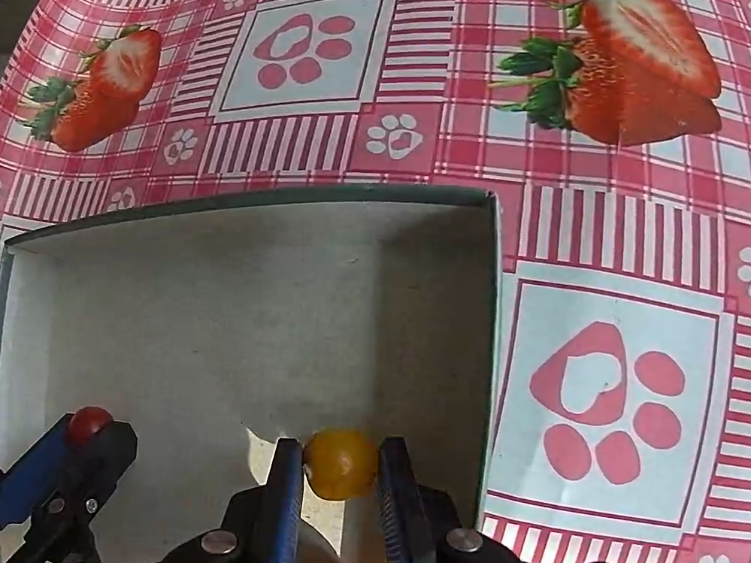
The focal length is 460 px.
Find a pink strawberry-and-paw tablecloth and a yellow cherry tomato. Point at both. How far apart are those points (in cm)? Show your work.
Pink strawberry-and-paw tablecloth: at (613, 306), depth ≈ 11.3 cm
Yellow cherry tomato: at (340, 465), depth ≈ 11.4 cm
Difference in the image plane ≈ 8.7 cm
Depth difference = 11.4 − 11.3 = 0.1 cm
Straight-line distance = √(difference in the image plane² + depth difference²) = √(8.7² + 0.1²) = 8.7 cm
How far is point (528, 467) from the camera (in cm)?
11.8
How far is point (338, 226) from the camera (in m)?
0.127
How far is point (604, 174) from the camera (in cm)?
11.6
